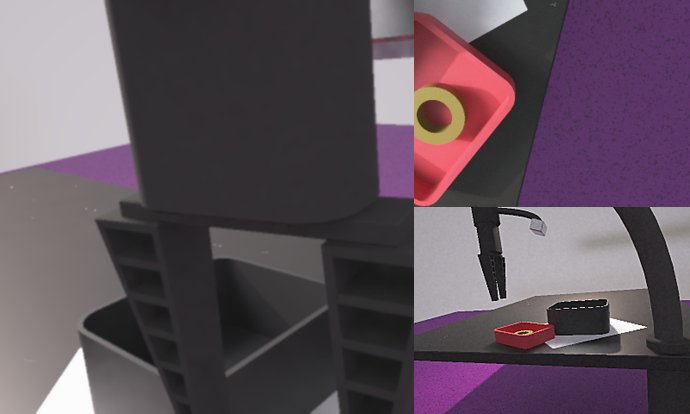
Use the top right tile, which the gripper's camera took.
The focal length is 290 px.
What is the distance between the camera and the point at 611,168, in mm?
~1017 millimeters.

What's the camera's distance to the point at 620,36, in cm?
~89.7 centimeters.

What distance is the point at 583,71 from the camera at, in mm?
~912 millimeters.

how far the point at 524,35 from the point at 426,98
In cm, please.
~10.4 centimeters.

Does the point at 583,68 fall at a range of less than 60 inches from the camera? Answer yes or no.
Yes.

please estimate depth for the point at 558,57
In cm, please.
~89.1 centimeters.

